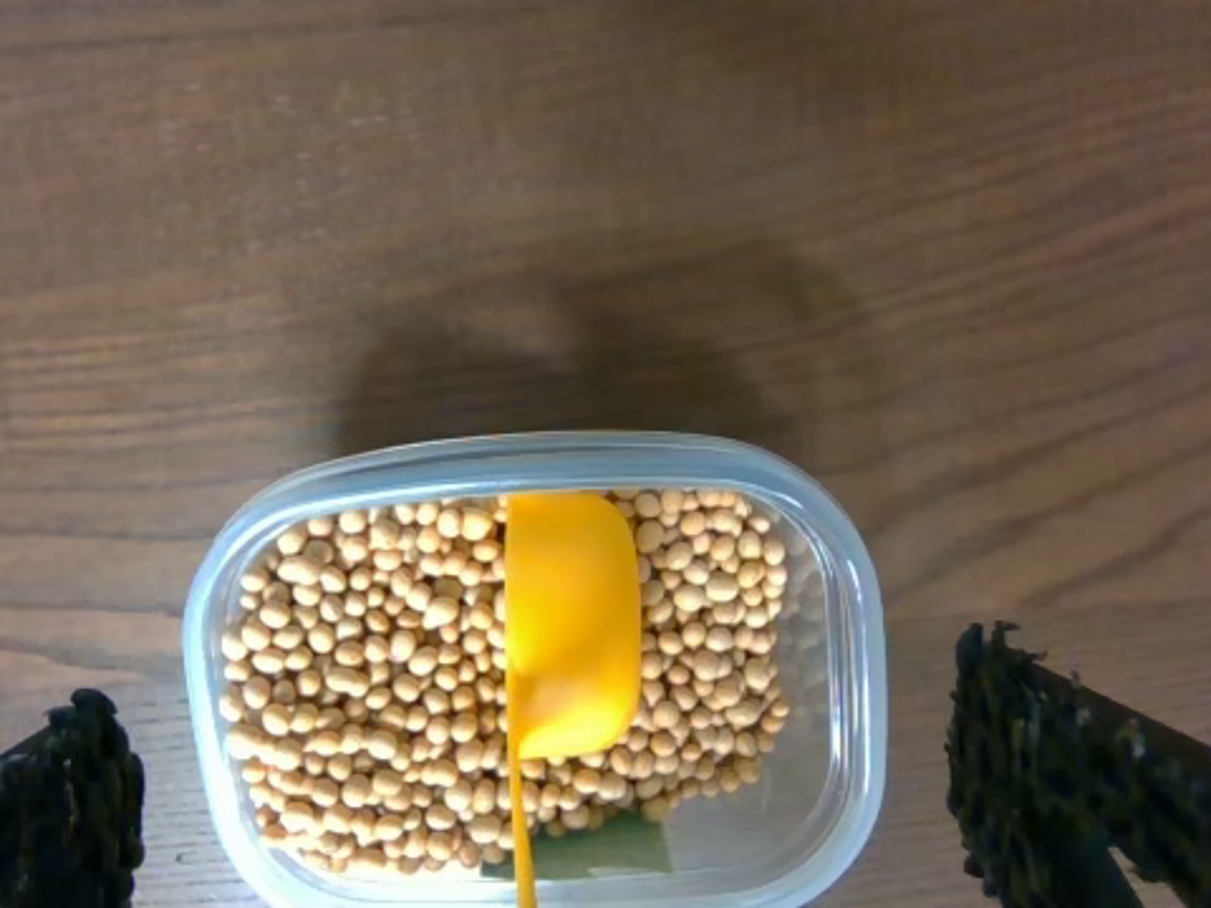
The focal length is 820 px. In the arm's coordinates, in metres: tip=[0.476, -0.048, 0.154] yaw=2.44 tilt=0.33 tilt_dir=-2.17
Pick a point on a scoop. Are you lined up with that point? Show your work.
Scoop: pixel (573, 631)
Spot straight below the gripper: (529, 554)
Gap right in the image ≈ 0.010 m
Gap up in the image ≈ -0.019 m
Image right, in the arm's axes = (cos(yaw), sin(yaw)) = (cos(2.44), sin(2.44)) = (-0.764, 0.645)
Image up, in the arm's axes = (-sin(yaw), cos(yaw)) = (-0.645, -0.764)
Move = gap right × image right + gap up × image up = 0.010 × (-0.764, 0.645) + (-0.019) × (-0.645, -0.764) = (0.005, 0.021) m
Target = tip + move = (0.476, -0.048) + (0.005, 0.021) = (0.481, -0.027) m
Distance to move = √(0.005² + 0.021²) = 0.022 m
Lined up (within 0.02 m)? 0.022 ≥ 0.02, so no
